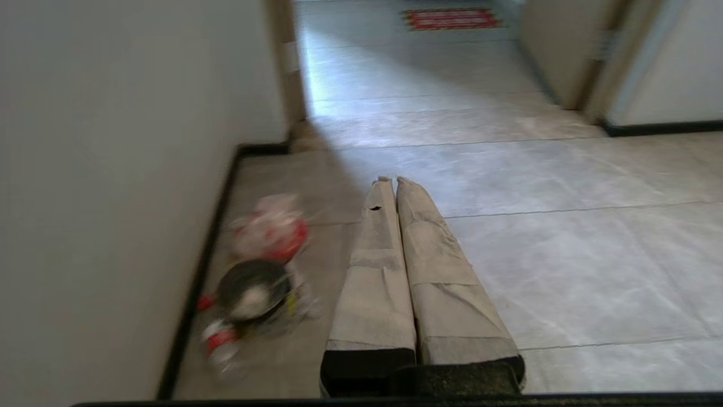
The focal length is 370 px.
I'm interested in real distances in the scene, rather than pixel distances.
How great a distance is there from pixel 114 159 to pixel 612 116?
1.566m

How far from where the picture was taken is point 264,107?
48.51 inches

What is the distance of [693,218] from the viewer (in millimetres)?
1070

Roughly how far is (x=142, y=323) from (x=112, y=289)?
0.372 feet

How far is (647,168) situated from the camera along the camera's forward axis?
4.072ft

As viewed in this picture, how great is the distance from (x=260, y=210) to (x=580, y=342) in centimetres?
84.6

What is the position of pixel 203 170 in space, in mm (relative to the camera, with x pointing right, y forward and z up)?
(-437, 1008, 106)

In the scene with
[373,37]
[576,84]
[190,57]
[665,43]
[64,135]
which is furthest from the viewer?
[373,37]

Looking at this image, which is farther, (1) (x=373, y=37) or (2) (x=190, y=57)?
(1) (x=373, y=37)

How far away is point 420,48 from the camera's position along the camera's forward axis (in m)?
2.062

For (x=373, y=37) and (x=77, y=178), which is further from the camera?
(x=373, y=37)

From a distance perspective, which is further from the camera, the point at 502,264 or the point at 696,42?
the point at 696,42

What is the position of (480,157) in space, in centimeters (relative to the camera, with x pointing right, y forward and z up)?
(42.4, 130.9, 18.4)

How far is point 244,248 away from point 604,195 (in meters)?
1.097

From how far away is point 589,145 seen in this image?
134.6cm

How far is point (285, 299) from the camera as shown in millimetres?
833

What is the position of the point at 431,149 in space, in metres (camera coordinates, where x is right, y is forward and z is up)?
(0.255, 1.352, 0.219)

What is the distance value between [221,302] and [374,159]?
73.0 centimetres

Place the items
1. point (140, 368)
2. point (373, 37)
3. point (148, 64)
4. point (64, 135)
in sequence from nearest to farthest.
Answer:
point (64, 135)
point (140, 368)
point (148, 64)
point (373, 37)

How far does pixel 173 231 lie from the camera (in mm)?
828

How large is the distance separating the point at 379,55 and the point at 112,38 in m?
1.565

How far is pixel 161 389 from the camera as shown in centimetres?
73.6

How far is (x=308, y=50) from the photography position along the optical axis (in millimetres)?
2074
